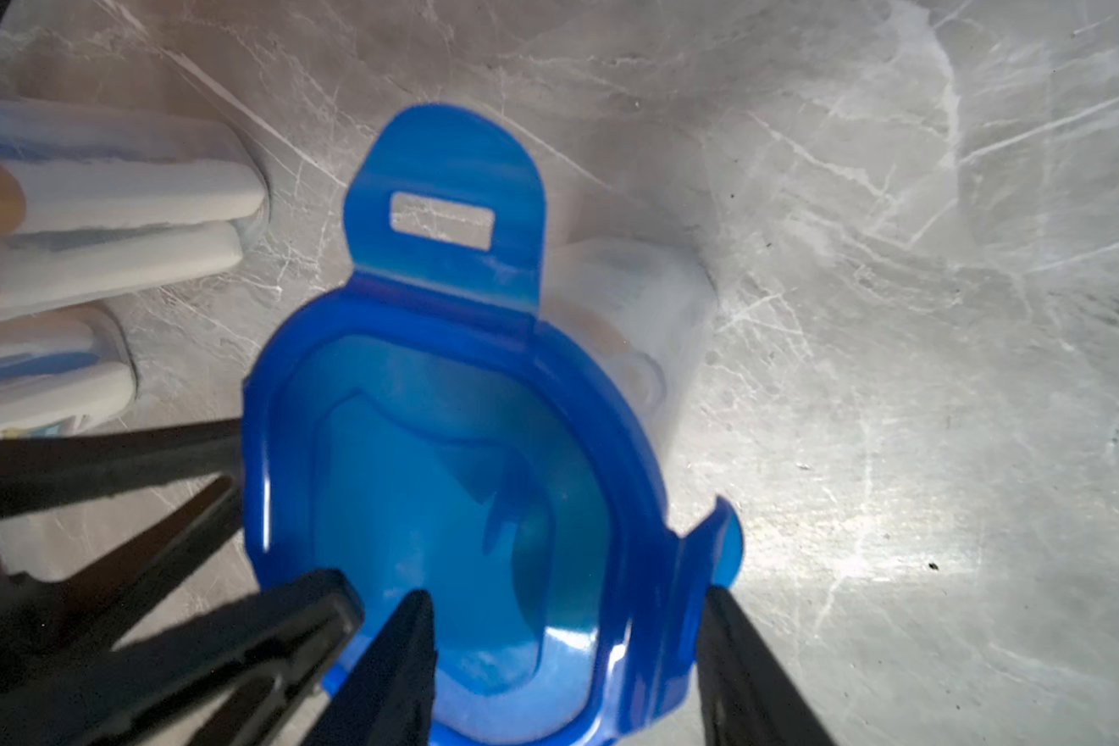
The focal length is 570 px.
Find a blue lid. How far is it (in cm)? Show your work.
Pixel: (450, 462)
Edge pixels: (346, 285), (610, 744)
Size in the image = √((610 - 346)² + (744 - 285)²) = 530 px
Physical size ≈ 9.0 cm
Depth = focal length · physical size / size in the image = 570 · 9.0 / 530 = 9.7 cm
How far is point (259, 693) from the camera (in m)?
0.095
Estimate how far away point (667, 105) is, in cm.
21.4
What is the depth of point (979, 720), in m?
0.211
